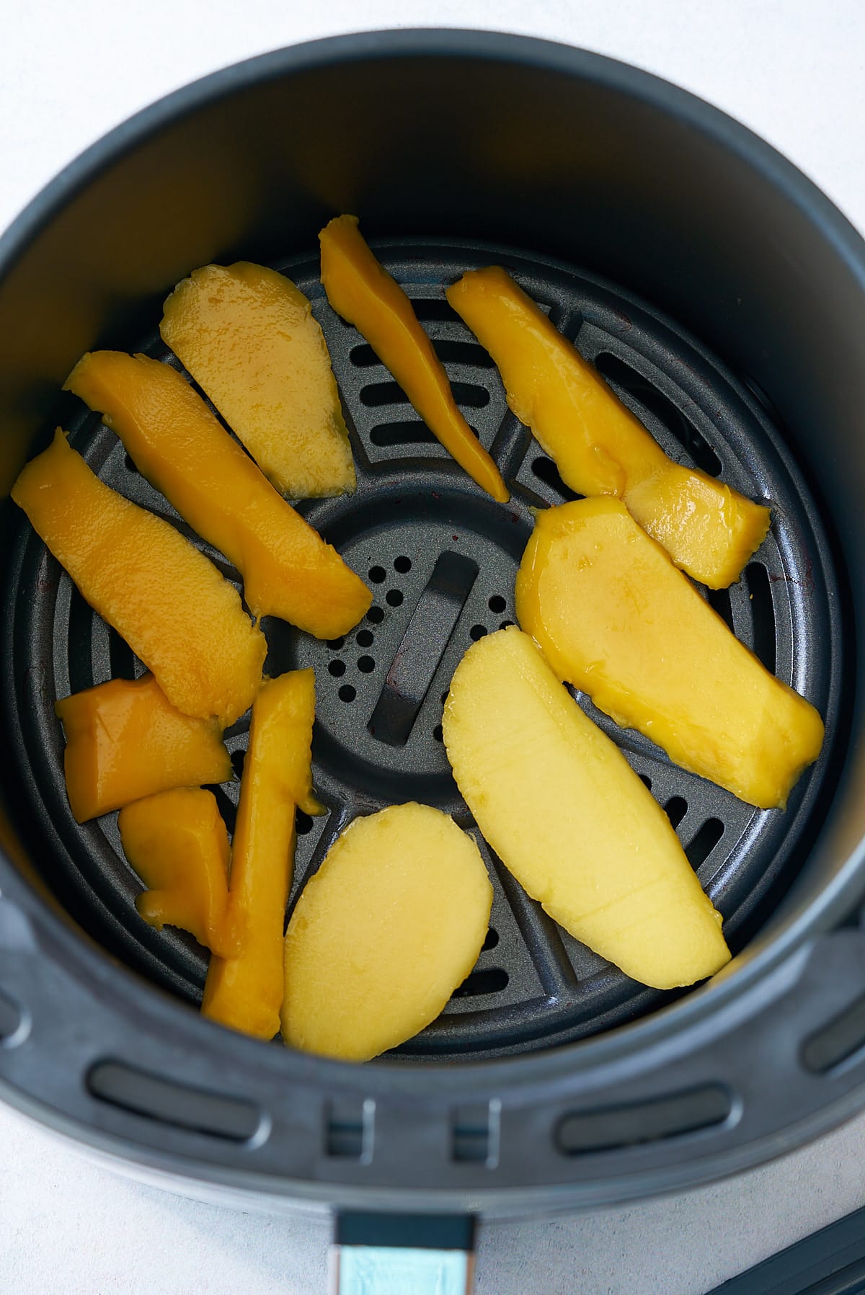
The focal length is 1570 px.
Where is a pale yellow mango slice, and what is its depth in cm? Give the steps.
Pixel: (575, 816)
Edges: (464, 658), (692, 982)
Span in pixels = √((692 - 464)² + (982 - 658)²) = 396 px
Actual span ≈ 8.8 cm
Distance = focal length × actual span / span in pixels = 1570 × 8.8 / 396 = 34.9 cm
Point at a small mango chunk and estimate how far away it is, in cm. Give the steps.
Pixel: (264, 856)
Edges: (241, 1030), (290, 672)
Span in pixels = √((290 - 241)² + (1030 - 672)²) = 361 px
Actual span ≈ 7.9 cm
Distance = focal length × actual span / span in pixels = 1570 × 7.9 / 361 = 34.4 cm
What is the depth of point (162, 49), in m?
0.385
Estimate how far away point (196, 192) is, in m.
0.340
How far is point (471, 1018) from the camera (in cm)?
35.0
